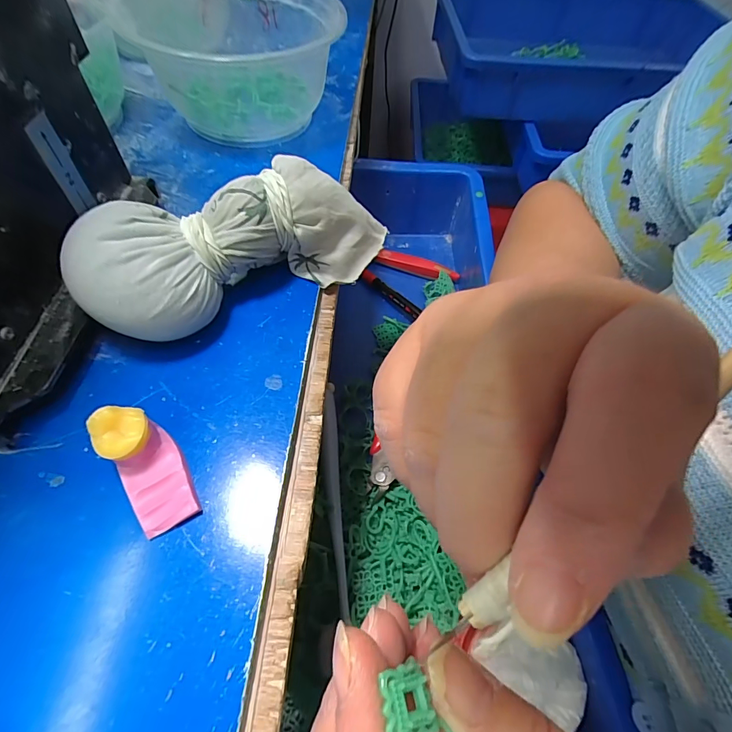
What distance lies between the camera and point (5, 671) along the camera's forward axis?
124mm

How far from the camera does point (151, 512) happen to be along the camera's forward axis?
146 millimetres

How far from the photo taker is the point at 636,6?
649mm

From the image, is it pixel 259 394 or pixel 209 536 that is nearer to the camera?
pixel 209 536

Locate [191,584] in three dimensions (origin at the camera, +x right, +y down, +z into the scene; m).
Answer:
(-0.060, 0.075, 0.138)

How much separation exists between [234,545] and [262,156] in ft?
0.79

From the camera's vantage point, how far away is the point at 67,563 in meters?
0.14

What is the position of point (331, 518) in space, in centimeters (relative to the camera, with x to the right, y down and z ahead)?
(-2.2, 9.7, 25.8)

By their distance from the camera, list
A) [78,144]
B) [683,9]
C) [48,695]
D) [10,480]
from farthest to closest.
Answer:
[683,9], [78,144], [10,480], [48,695]

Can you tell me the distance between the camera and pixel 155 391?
17.6cm

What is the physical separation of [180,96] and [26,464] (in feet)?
0.74

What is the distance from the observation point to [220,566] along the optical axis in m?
0.14

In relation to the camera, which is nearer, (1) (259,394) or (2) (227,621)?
(2) (227,621)

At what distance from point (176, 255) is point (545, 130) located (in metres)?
0.58

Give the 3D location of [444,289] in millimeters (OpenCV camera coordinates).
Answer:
(74, -71, 377)

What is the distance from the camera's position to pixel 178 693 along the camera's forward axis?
0.12m

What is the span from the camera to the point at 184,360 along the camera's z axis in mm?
185

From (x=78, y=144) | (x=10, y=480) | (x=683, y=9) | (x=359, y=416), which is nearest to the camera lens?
(x=10, y=480)

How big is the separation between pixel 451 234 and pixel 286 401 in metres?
0.32

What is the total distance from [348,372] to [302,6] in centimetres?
26.1

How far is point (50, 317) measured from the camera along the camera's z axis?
0.17 m

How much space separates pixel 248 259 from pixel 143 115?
0.635 feet

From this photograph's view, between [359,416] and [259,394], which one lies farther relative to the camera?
[359,416]
